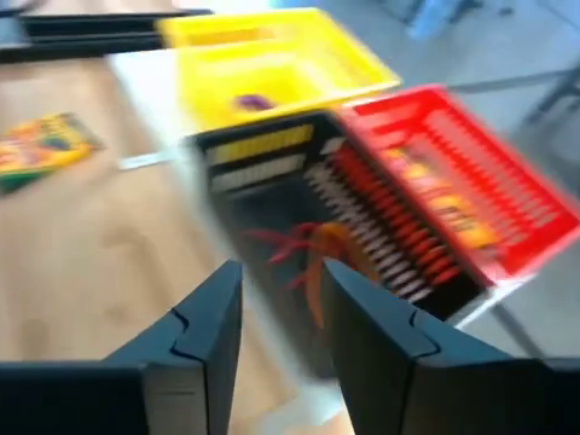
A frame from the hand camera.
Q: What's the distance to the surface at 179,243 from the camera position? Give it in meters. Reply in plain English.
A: Roughly 0.389 m from the viewpoint.
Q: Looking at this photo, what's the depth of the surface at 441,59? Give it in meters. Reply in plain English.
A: 2.787 m.
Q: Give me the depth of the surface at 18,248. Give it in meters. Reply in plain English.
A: The surface at 18,248 sits about 0.330 m away.
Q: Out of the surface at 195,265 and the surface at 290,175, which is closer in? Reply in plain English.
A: The surface at 290,175, it seems.
